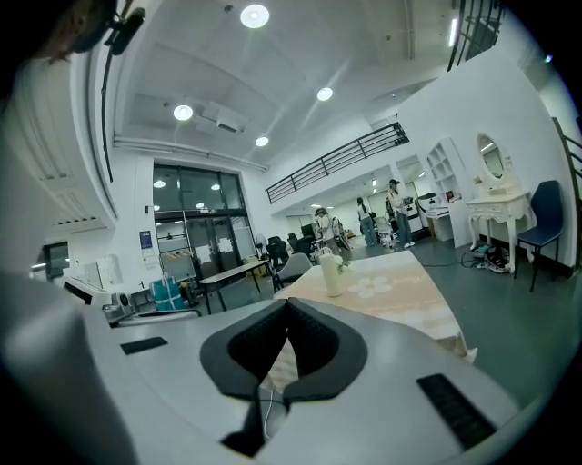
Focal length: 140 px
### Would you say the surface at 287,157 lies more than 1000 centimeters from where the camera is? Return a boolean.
false

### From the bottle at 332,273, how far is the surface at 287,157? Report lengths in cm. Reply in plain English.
As the crow flies, the bottle at 332,273 to the surface at 287,157 is 652.8 centimeters.

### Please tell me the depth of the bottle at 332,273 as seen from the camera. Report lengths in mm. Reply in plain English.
The depth of the bottle at 332,273 is 535 millimeters.

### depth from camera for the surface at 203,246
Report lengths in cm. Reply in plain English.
The surface at 203,246 has a depth from the camera of 419.8 centimeters.

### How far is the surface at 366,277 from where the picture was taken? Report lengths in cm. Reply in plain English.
Measured from the camera, the surface at 366,277 is 60.4 centimeters away.

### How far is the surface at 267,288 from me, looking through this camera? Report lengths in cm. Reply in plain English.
Along the camera's viewing axis, the surface at 267,288 is 326.1 centimeters out.

